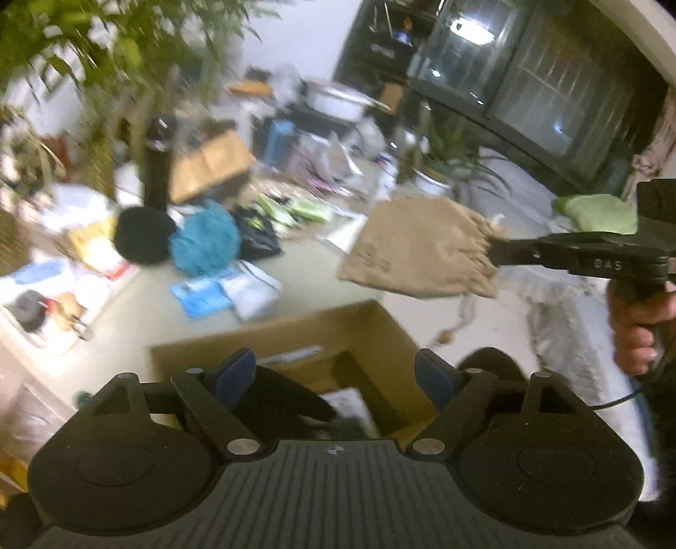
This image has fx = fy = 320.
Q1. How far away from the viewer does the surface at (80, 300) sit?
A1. Around 13.5 inches.

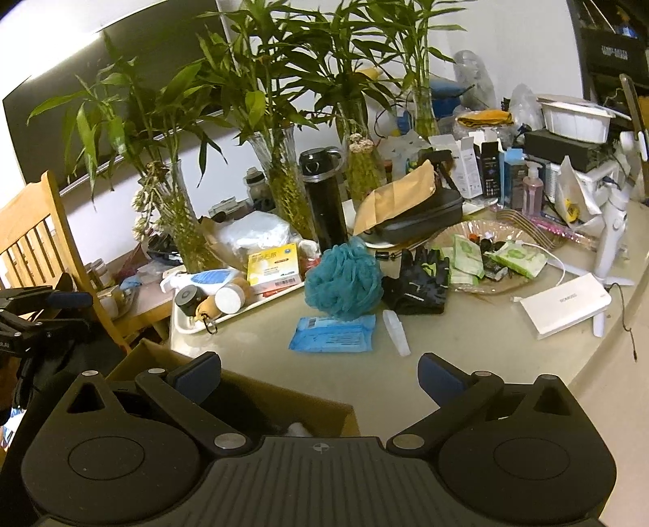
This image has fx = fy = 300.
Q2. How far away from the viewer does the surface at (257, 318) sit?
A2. Around 21.9 inches.

